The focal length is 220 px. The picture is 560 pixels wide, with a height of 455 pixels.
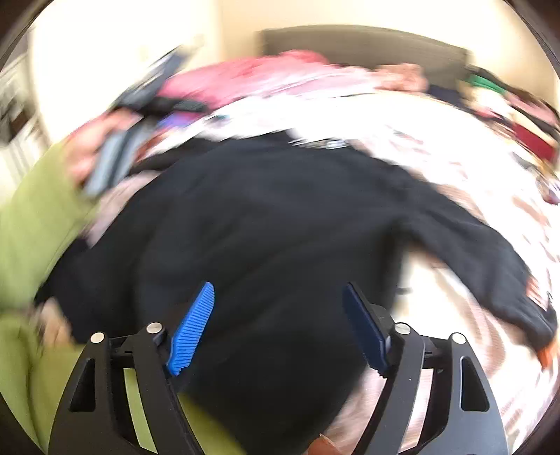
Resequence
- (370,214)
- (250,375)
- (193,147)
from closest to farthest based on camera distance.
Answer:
(250,375), (370,214), (193,147)

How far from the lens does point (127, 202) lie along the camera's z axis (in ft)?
0.987

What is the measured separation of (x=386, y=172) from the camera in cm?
29.3

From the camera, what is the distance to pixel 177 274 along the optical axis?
0.207 m

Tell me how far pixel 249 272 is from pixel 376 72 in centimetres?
174.6

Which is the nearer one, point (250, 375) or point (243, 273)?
point (250, 375)

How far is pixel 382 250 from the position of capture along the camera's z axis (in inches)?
7.40

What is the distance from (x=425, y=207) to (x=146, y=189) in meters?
0.435

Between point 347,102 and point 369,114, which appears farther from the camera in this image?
point 347,102

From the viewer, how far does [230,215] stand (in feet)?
0.858

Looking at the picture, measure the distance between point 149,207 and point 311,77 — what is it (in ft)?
3.123

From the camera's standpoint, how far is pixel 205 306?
0.319 feet

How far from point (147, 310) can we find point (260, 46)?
8.567 ft

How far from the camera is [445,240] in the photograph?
0.629 ft

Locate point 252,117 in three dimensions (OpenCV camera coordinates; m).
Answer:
(-0.078, -0.342, 0.583)

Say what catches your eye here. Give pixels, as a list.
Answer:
- green sleeve (31, 217)

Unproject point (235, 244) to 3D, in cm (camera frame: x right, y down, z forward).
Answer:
(-4.6, 1.5, 22.4)

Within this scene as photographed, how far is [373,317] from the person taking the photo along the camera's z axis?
0.250ft
